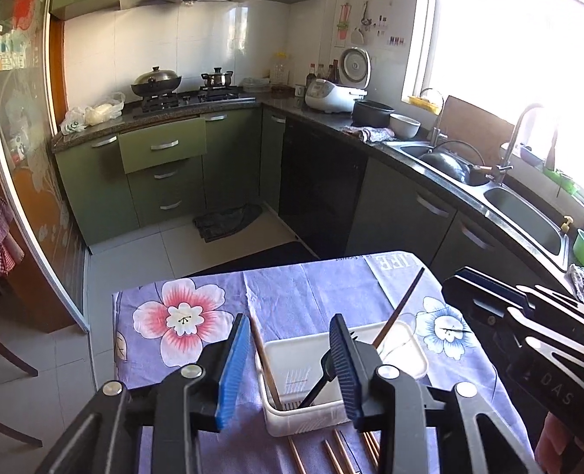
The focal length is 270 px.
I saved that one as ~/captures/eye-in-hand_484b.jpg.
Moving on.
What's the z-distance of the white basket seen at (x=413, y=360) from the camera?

Approx. 20.0 cm

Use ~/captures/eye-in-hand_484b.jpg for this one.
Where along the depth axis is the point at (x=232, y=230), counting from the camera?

Approx. 171.0 cm

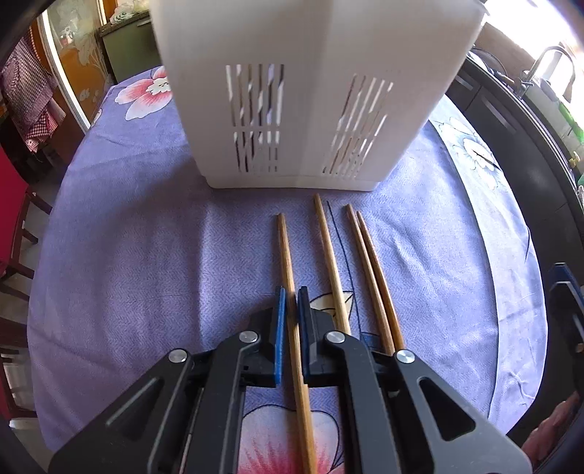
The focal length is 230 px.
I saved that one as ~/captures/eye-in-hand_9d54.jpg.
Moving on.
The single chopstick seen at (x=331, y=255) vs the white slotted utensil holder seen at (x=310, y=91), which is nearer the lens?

The white slotted utensil holder

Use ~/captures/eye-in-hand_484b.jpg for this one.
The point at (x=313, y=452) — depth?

Approx. 24.1 cm

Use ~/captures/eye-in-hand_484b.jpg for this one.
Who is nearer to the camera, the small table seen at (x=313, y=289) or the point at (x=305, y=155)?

The small table seen at (x=313, y=289)

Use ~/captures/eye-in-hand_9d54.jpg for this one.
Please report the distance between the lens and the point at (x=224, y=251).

Approx. 13.7 cm

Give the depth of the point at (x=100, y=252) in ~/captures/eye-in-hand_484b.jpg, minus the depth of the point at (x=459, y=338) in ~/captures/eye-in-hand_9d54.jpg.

131.5 cm

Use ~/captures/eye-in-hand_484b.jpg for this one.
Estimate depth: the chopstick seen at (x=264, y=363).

Approx. 19.4 cm

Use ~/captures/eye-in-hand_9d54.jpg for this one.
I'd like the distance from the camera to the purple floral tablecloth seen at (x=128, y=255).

Approx. 12.8 cm

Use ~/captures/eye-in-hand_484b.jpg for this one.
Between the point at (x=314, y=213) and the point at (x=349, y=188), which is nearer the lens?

The point at (x=349, y=188)

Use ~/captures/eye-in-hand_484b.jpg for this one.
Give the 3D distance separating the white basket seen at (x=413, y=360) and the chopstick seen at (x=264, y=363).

Approx. 13.2 cm

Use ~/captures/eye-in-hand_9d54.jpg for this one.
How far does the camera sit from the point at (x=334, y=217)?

Approx. 15.2 cm

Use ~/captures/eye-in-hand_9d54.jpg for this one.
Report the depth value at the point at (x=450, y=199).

Approx. 17.5 cm

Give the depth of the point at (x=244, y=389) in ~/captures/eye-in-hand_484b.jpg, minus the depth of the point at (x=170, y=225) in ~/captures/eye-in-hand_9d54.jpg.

16.4 cm

